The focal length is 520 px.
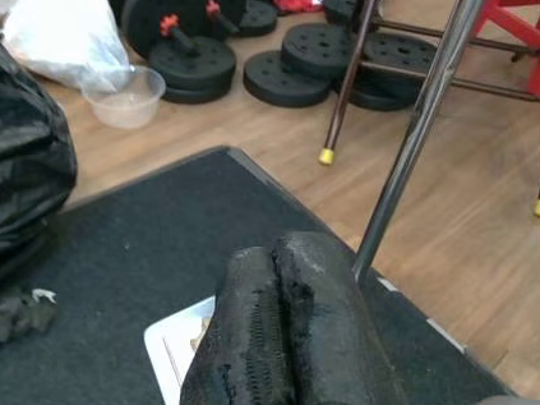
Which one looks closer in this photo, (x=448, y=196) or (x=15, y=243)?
(x=15, y=243)

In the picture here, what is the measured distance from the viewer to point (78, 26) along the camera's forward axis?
1050 mm

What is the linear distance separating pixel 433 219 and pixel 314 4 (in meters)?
0.842

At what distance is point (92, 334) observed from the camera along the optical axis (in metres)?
0.694

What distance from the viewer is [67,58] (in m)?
1.056

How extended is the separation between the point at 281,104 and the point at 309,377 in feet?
3.640

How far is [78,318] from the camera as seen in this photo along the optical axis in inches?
27.90

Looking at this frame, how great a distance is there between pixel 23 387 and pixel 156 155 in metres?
0.484

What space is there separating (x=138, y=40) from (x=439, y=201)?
73.3 cm

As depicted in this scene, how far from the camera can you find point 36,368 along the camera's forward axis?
65.1 centimetres

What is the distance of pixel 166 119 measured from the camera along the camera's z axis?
106.9 centimetres

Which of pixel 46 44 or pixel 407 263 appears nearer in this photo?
pixel 407 263

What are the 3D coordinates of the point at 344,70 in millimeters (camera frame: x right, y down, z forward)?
(169, -301, 1180)

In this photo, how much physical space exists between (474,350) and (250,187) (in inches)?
17.56

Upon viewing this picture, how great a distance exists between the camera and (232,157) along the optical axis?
1002mm

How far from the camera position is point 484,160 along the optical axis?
1116mm

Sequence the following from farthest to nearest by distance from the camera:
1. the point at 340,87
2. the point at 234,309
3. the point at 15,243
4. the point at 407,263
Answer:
the point at 340,87 → the point at 407,263 → the point at 15,243 → the point at 234,309

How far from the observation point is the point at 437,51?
51.2 centimetres

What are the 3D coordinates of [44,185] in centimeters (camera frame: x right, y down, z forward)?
(-31.4, -2.3, 70.5)

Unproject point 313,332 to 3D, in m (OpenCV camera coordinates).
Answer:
(0.006, 0.017, 0.068)

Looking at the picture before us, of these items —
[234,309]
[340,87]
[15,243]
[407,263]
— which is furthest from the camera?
[340,87]

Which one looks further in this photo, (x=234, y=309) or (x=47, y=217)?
(x=47, y=217)

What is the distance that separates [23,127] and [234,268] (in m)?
0.664
